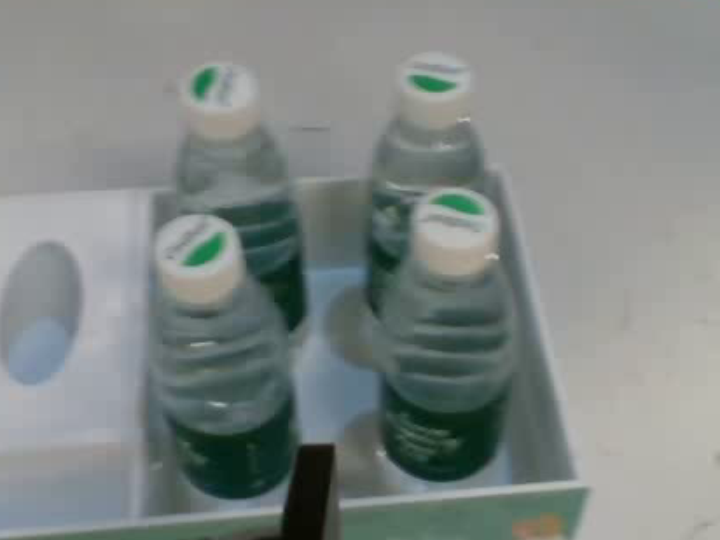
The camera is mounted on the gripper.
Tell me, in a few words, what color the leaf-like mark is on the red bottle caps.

The caps are white, with green marks.

What's the spatial distance between the surface at (261, 154) and the box at (6, 446)?

6.7 inches.

What's the camera's distance to the box at (6, 446)?

18.4 inches.

What distance is the surface at (261, 154) from the camera at?

18.2 inches.

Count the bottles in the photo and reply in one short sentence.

There are four bottles.

i need the depth for the surface at (4, 163)

27.0 inches.

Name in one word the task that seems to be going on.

Packing

